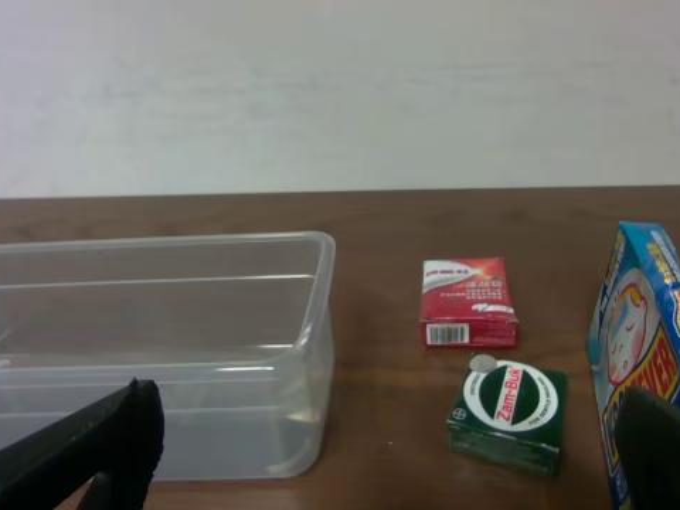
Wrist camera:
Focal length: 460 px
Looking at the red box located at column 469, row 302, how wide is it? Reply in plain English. The red box located at column 469, row 302 measures 6.7 cm across.
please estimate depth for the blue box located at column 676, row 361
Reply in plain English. Seen from the camera, the blue box located at column 676, row 361 lies at a depth of 19.9 cm.
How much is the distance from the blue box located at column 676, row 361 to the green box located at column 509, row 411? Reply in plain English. distance from the blue box located at column 676, row 361 to the green box located at column 509, row 411 is roughly 9.7 cm
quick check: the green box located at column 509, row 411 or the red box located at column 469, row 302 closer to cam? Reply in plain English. Measured from the camera, the closer of the green box located at column 509, row 411 and the red box located at column 469, row 302 is the green box.
